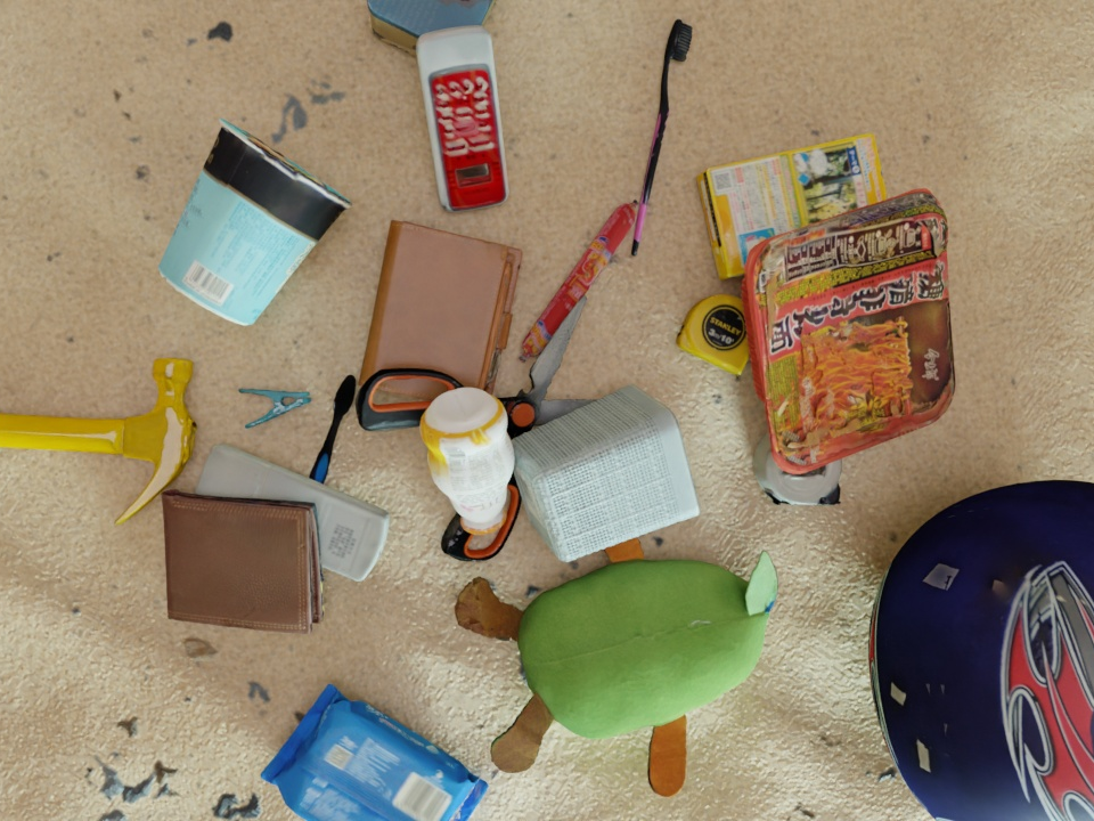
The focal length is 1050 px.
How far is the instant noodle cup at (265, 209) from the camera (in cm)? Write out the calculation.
Endpoints: (287, 158), (194, 303)
True span ~ 12.6 cm
Span in the image = sqrt((287 - 194)**2 + (303 - 158)**2) = 172 px
Depth = focal length * true span / span in the image = 1050 * 12.6 / 172 = 76.9 cm
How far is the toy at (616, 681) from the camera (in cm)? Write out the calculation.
Endpoints: (455, 606), (773, 606)
True span ~ 24.4 cm
Span in the image = 773 - 455 = 318 px
Depth = focal length * true span / span in the image = 1050 * 24.4 / 318 = 80.6 cm
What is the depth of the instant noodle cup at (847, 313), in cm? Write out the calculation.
Endpoints: (849, 211), (849, 456)
True span ~ 18.4 cm
Span in the image = 456 - 211 = 245 px
Depth = focal length * true span / span in the image = 1050 * 18.4 / 245 = 78.9 cm
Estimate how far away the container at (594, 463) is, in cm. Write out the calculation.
Endpoints: (522, 500), (683, 440)
True span ~ 12.8 cm
Span in the image = sqrt((683 - 522)**2 + (500 - 440)**2) = 172 px
Depth = focal length * true span / span in the image = 1050 * 12.8 / 172 = 78.1 cm
